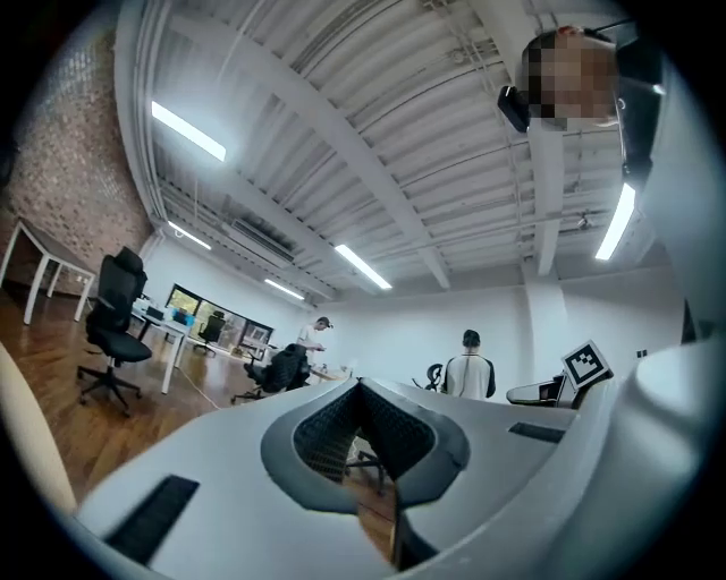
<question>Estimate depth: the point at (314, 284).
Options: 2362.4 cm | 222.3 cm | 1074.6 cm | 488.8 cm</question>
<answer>488.8 cm</answer>
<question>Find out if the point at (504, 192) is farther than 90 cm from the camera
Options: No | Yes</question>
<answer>Yes</answer>
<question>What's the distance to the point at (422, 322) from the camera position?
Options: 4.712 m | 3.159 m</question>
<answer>3.159 m</answer>
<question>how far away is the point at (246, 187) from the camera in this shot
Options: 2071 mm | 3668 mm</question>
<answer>2071 mm</answer>
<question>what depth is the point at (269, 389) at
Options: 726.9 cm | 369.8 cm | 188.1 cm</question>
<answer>188.1 cm</answer>
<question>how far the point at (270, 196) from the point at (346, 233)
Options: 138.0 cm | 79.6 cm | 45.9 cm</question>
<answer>138.0 cm</answer>
